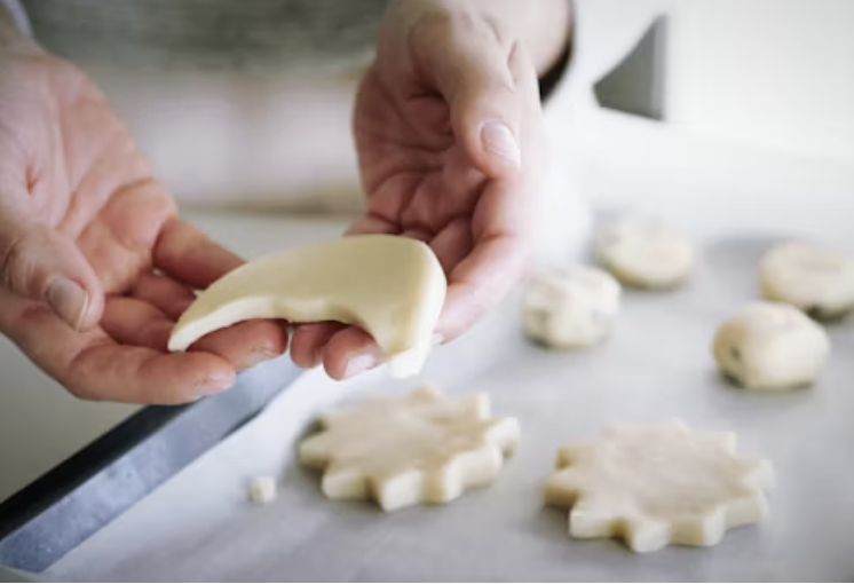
Measure the snowflake shaped cookie at pixel (x=659, y=486) for me, longest side.
A) 15 centimeters B) 9 centimeters
B

Could you tell me how far apart the snowflake shaped cookie at pixel (x=659, y=486) and the cookie dough ball at pixel (x=771, y=347) really are?
A) 5 centimeters B) 10 centimeters C) 7 centimeters
B

Is the breadth of the cookie dough ball at pixel (x=771, y=347) smaller than 8.6 centimeters?
A) Yes B) No
A

Do you think the cookie dough ball at pixel (x=771, y=347) or the folded dough piece is closer to the camera?
A) the folded dough piece B) the cookie dough ball
A

